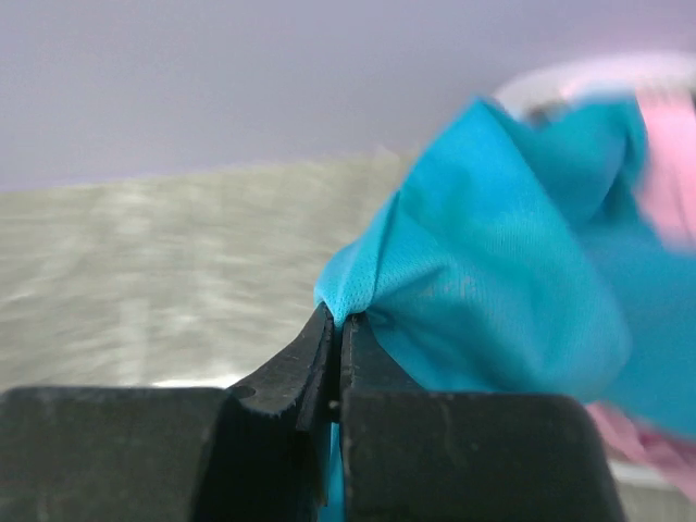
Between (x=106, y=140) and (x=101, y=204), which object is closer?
(x=106, y=140)

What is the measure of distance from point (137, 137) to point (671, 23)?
551 millimetres

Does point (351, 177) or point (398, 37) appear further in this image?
point (351, 177)

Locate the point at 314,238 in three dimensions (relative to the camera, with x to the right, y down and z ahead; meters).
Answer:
(-0.051, -0.025, 0.523)

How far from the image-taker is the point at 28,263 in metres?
0.578

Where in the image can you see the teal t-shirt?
(511, 272)

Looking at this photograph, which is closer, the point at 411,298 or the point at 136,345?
the point at 411,298

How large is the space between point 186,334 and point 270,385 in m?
0.471

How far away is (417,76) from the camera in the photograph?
16.29 inches

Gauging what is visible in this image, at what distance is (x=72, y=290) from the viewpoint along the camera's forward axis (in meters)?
0.552

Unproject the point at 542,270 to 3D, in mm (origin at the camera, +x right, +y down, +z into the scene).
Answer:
(78, 5, 179)

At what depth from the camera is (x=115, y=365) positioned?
505 mm

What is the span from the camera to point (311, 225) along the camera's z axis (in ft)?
1.739

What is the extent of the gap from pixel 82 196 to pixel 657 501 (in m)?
0.762

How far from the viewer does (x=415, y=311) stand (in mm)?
149

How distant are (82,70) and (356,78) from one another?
0.267 meters

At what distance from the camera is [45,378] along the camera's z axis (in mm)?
513

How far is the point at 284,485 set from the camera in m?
0.058
